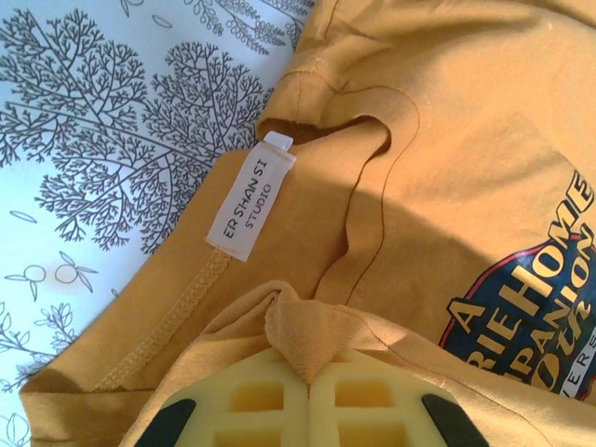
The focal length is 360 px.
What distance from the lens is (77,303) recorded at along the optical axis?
0.422 ft

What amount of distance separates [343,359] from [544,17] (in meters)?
0.17

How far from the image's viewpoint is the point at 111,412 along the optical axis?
0.13 m

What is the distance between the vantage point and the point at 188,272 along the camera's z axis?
5.19 inches

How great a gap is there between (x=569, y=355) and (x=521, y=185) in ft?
0.46

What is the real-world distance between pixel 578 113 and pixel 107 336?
0.812ft

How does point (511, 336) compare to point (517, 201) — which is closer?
point (517, 201)

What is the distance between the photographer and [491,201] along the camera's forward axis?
183 millimetres

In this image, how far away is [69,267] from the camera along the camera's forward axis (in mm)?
126

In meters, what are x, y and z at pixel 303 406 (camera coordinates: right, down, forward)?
(0.000, 0.031, 0.062)

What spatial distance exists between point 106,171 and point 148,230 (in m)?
0.03

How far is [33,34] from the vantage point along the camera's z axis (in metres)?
0.11

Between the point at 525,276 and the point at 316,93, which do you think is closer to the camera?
the point at 316,93

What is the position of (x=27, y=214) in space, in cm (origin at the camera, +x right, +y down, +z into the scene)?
(-9.1, -0.3, 11.9)

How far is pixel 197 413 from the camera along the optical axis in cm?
6.0

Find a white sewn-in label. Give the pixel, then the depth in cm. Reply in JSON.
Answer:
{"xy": [250, 196], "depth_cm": 12.9}

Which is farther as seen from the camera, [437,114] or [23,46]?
[437,114]

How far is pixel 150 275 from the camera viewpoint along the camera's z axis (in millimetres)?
134
